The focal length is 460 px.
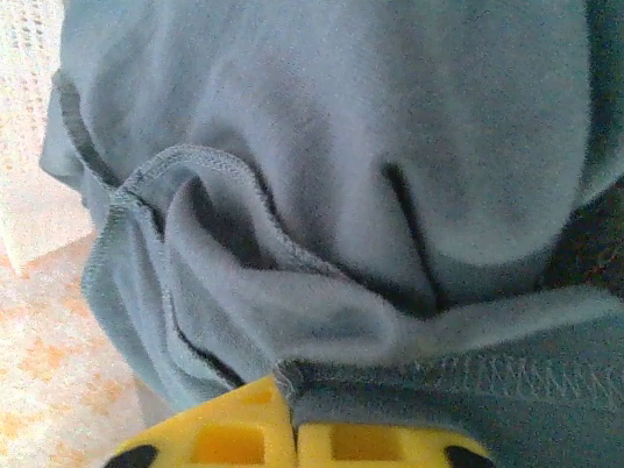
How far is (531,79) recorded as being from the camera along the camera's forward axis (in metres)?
0.074

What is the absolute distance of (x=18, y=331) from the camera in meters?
0.600

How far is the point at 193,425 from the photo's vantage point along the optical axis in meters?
0.070

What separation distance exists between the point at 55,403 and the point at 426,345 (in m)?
0.676

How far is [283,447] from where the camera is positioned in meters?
0.064

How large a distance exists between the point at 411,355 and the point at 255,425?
0.090 ft

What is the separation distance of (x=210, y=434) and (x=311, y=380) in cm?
2.0

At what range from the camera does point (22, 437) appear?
57.8 centimetres

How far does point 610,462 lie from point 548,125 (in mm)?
56

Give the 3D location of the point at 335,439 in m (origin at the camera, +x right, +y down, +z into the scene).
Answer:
(0.004, 0.032, 0.072)

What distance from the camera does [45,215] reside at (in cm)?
62.0

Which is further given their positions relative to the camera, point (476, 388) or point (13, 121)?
point (13, 121)

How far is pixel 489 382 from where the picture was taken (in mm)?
76

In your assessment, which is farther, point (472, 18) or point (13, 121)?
point (13, 121)

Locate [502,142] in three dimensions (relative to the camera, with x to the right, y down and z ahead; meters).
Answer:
(0.032, -0.015, 0.077)

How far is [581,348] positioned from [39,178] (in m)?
0.706

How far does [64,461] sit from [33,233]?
0.307 metres

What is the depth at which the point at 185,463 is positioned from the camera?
0.060 meters

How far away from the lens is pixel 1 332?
59.0cm

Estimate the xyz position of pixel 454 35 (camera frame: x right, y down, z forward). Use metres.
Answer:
(0.024, -0.033, 0.075)

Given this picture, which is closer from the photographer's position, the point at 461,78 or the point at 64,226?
the point at 461,78
